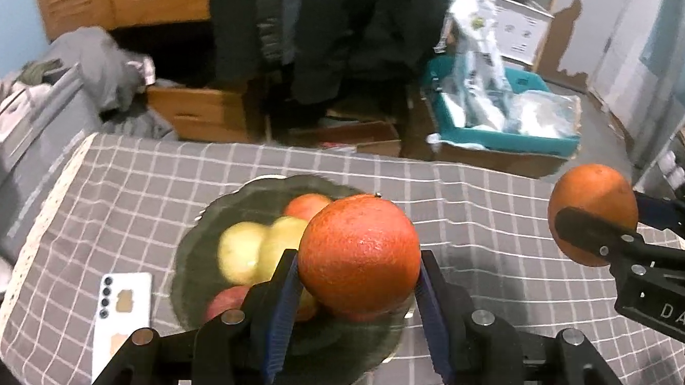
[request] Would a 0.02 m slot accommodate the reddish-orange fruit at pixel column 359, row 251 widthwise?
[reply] no
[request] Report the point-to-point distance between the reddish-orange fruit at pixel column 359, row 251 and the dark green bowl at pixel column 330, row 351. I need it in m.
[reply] 0.223 m
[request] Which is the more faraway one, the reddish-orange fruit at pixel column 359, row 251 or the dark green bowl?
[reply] the dark green bowl
